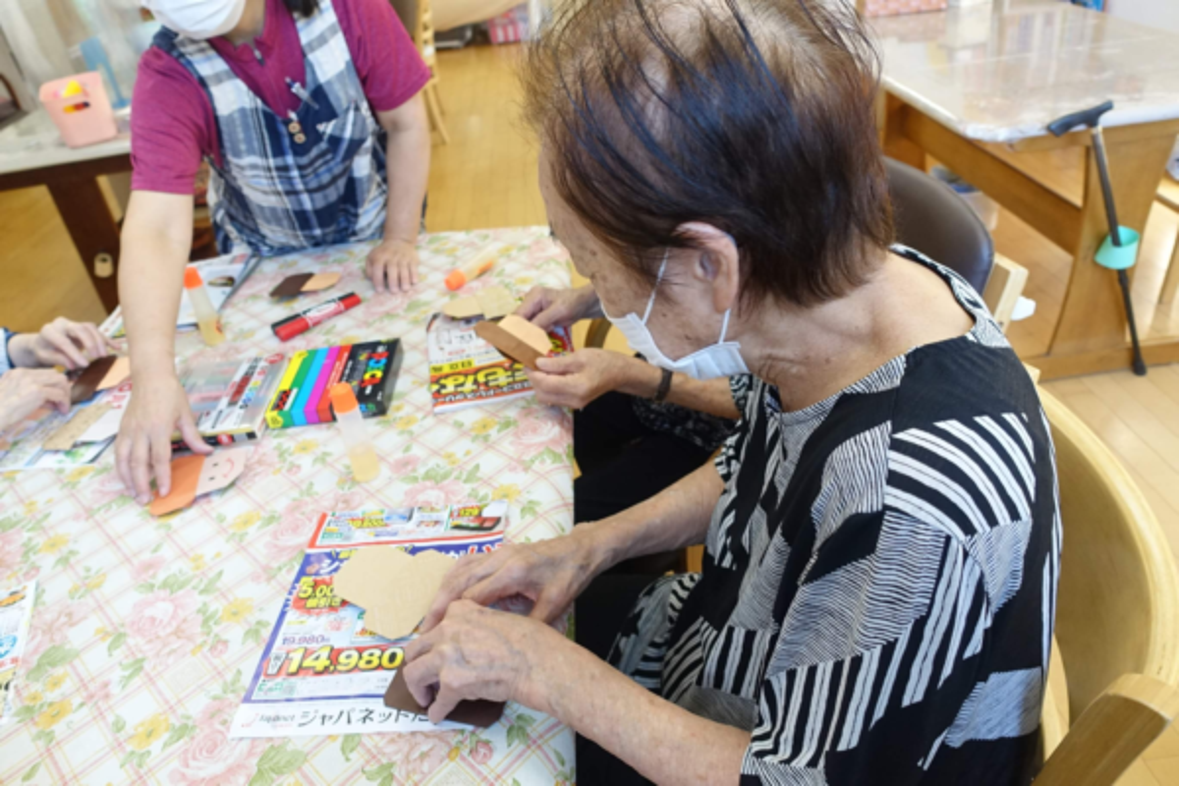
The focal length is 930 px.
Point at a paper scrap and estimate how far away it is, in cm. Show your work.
Pixel: (392, 586)
Opposite edges: (336, 594), (452, 566)
Size in pixels = √((452 − 336)² + (594 − 566)²) = 119 px
True size ≈ 9.9 cm
Depth = focal length × true size / size in pixels = 930 × 9.9 / 119 = 77.4 cm
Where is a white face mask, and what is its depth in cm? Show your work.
Pixel: (686, 364)
Opposite edges: (602, 309), (747, 372)
Size in pixels = √((747 − 602)² + (372 − 309)²) = 158 px
True size ≈ 12.0 cm
Depth = focal length × true size / size in pixels = 930 × 12.0 / 158 = 70.6 cm
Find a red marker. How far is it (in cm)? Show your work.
Pixel: (313, 317)
Opposite edges: (276, 335), (358, 295)
Size in pixels = √((358 − 276)² + (335 − 295)²) = 91 px
True size ≈ 11.2 cm
Depth = focal length × true size / size in pixels = 930 × 11.2 / 91 = 114.5 cm
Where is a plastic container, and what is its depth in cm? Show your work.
Pixel: (354, 435)
Opposite edges: (338, 382), (368, 480)
Size in pixels = √((368 − 338)² + (480 − 382)²) = 102 px
True size ≈ 9.8 cm
Depth = focal length × true size / size in pixels = 930 × 9.8 / 102 = 89.4 cm
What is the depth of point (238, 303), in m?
1.212
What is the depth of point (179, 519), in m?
0.869
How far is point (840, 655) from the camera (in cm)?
58.9
